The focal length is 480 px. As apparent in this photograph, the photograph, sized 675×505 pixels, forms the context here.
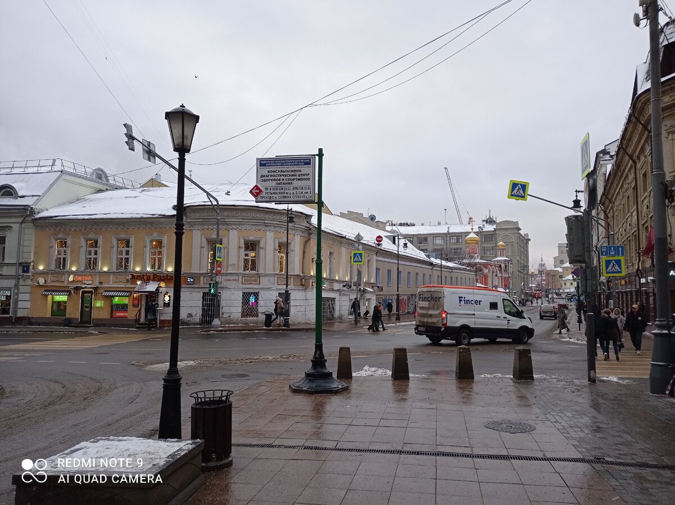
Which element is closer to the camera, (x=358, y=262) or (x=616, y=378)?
(x=616, y=378)

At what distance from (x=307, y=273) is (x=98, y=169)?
23583mm

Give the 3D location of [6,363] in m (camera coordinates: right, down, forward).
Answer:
(-10.80, 3.61, 15.70)

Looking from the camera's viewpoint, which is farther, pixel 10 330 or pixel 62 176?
pixel 62 176

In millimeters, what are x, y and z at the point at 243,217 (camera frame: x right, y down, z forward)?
(-6483, -2419, 33094)

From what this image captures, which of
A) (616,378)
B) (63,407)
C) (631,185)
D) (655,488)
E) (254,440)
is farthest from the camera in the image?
(631,185)

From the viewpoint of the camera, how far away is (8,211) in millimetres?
35656

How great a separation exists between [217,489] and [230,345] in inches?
647

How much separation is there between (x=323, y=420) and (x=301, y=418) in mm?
404

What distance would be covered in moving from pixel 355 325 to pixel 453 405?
2727 centimetres

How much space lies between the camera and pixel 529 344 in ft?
73.2

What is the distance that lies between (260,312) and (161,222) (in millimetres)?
9690

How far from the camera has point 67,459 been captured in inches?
172

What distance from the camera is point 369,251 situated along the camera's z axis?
48781mm

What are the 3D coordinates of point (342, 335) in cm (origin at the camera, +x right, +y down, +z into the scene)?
(30, 473, 2742)

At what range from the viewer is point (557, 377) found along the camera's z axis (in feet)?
40.1

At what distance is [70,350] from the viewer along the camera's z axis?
1922 cm

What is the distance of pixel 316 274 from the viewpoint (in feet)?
33.6

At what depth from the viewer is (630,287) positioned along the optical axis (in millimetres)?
32500

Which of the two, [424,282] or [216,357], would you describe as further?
[424,282]

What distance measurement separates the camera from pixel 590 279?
10.9m

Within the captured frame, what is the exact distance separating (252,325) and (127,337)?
8.50m

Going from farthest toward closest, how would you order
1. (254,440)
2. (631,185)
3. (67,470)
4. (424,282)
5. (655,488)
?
(424,282), (631,185), (254,440), (655,488), (67,470)
